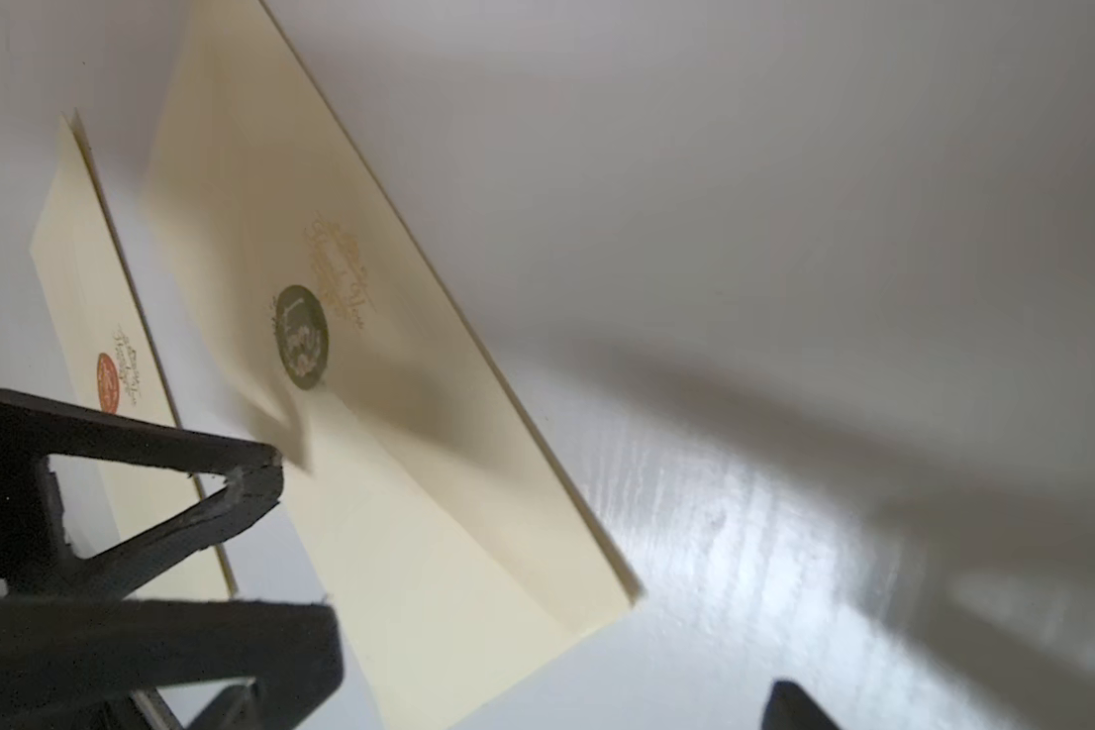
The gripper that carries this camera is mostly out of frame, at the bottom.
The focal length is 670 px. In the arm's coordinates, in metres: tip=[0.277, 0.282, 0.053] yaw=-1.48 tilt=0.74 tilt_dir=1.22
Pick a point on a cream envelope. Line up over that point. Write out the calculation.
Cream envelope: pixel (461, 565)
Going straight down, the gripper lands at: (661, 589)
Offset right in the image ≈ -0.054 m
Offset up in the image ≈ -0.013 m, after correcting for the viewing angle (in raw pixels, the point is above the landing spot)
Image right, in the arm's axes = (cos(yaw), sin(yaw)) = (cos(-1.48), sin(-1.48)) = (0.091, -0.996)
Image up, in the arm's axes = (-sin(yaw), cos(yaw)) = (0.996, 0.091)
Move = offset right × image right + offset up × image up = -0.054 × (0.091, -0.996) + (-0.013) × (0.996, 0.091) = (-0.018, 0.053) m
Target = tip + move = (0.277, 0.282) + (-0.018, 0.053) = (0.259, 0.335) m
Length of the move = √((-0.018)² + 0.053²) = 0.056 m
Already lined up (within 0.02 m)? 0.056 ≥ 0.02, so no
